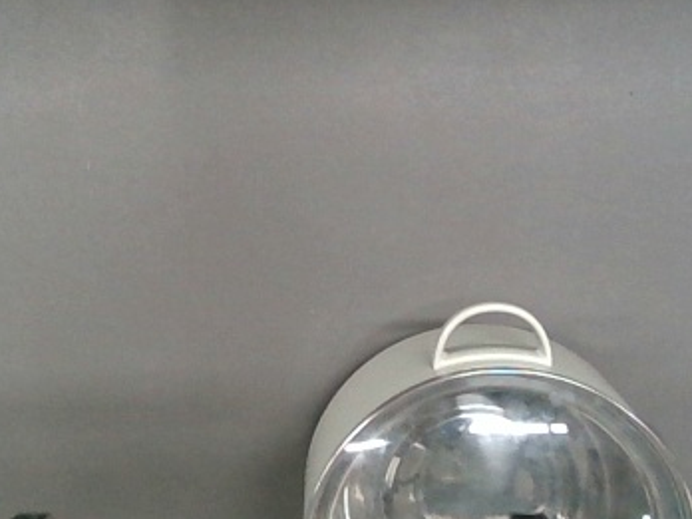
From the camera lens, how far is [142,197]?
57.2 cm

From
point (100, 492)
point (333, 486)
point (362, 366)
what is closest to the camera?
point (333, 486)

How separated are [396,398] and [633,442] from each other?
0.142 m

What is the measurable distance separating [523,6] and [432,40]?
0.070 meters

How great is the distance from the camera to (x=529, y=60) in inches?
22.24

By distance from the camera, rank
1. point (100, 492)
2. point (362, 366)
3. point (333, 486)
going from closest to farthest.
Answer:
point (333, 486) → point (362, 366) → point (100, 492)

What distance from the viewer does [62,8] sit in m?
0.556

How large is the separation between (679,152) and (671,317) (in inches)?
4.84

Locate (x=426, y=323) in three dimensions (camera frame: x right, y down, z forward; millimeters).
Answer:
(60, 48, 585)

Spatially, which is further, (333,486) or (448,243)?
(448,243)

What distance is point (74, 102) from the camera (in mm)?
563

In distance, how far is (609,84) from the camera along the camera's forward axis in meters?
0.568

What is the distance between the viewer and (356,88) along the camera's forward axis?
1.854 ft

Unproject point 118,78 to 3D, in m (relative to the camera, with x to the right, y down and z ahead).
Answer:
(-0.168, -0.133, 0.562)

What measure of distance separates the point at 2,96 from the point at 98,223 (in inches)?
4.61

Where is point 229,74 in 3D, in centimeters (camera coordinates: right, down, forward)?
(-8.6, -13.5, 56.3)

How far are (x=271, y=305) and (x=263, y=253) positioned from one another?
0.130 feet

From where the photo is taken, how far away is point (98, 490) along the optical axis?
59.6cm

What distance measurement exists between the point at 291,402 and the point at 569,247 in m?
0.240

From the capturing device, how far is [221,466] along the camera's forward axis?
1.953 ft

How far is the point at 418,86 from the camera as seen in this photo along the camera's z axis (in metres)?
0.565

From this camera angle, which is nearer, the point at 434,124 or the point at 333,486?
the point at 333,486
